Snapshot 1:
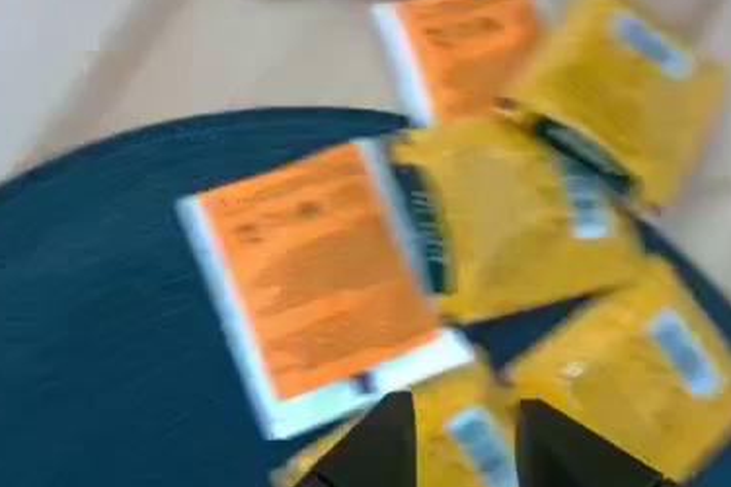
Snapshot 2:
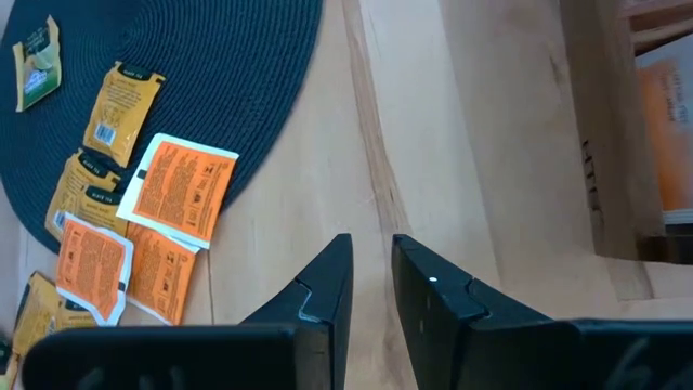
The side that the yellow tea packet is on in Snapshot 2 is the left.
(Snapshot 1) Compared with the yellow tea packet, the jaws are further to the left in the image.
